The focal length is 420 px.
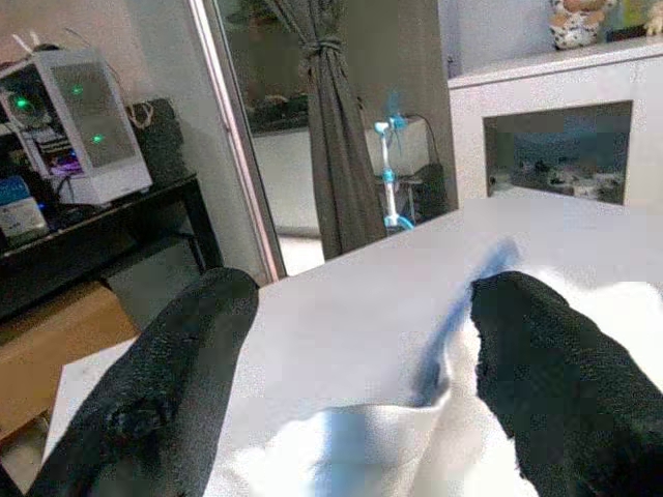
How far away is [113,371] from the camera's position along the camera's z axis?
0.065 metres

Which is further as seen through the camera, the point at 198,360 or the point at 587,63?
the point at 587,63

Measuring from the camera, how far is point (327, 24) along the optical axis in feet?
3.775

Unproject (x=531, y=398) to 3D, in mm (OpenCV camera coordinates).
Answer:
(36, 28, 75)

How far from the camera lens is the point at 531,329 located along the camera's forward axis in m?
0.078

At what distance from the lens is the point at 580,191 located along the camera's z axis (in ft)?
2.726

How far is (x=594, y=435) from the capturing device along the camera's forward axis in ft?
0.203

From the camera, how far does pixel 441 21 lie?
45.14 inches

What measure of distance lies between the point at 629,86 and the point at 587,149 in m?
0.122

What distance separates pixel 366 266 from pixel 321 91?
81.2cm

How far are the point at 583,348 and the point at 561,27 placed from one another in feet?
3.575

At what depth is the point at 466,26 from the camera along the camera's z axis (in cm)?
110.3

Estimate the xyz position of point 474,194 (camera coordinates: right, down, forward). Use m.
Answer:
(0.302, -0.105, 0.892)

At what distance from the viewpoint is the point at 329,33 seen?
1.162m

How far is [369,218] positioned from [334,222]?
0.135 metres

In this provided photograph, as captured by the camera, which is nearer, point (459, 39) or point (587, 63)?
point (587, 63)

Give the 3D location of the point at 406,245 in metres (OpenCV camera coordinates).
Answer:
(0.104, 0.004, 0.593)

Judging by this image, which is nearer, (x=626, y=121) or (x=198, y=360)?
(x=198, y=360)

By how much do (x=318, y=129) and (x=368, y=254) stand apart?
77.0 cm

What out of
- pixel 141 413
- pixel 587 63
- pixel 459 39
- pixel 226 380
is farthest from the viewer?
pixel 459 39

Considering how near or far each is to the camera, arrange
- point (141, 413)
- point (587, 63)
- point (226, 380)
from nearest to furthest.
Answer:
point (141, 413), point (226, 380), point (587, 63)

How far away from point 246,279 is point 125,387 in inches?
1.69

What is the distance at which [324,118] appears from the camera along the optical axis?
124.2cm
